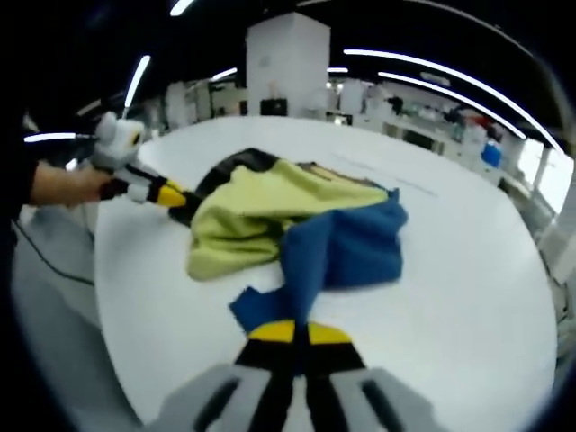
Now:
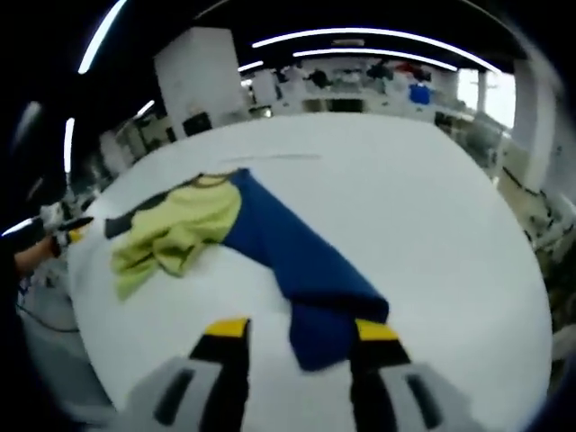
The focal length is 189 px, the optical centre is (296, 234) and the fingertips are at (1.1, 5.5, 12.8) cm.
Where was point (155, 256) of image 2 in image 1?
[275, 240]
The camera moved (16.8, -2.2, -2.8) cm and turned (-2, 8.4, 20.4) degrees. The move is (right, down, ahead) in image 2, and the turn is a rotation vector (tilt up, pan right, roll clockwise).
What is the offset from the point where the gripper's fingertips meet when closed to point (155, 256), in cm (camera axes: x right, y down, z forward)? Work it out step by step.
Same point in image 1: (275, 240)
Lens distortion: too large to triangulate
Depth by eye ≈ 23.0 cm
Right of the camera ≈ -21.8 cm
Down from the camera ≈ 3.5 cm
From the fingertips = (right, down, depth) − fingertips = (-21.8, 3.5, 23.0) − (1.1, 5.5, 12.8) = (-22.9, -2.0, 10.2) cm
Is that point where the fingertips would close? no
